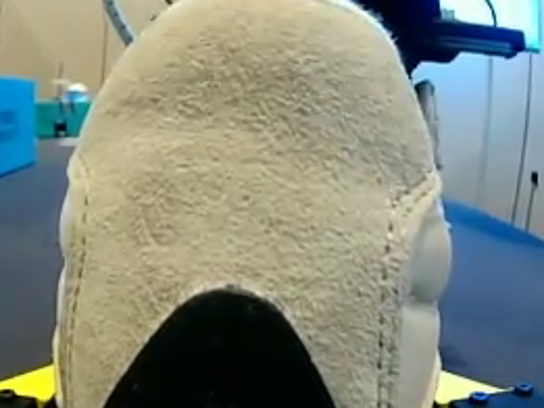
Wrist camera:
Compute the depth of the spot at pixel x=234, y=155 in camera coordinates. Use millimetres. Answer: 61
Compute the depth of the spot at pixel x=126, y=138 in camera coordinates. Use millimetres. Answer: 63
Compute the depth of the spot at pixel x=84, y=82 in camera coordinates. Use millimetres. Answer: 2257
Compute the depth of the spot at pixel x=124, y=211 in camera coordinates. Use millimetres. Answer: 61
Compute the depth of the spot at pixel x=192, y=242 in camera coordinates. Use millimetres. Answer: 59
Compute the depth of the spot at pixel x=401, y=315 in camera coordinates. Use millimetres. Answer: 64
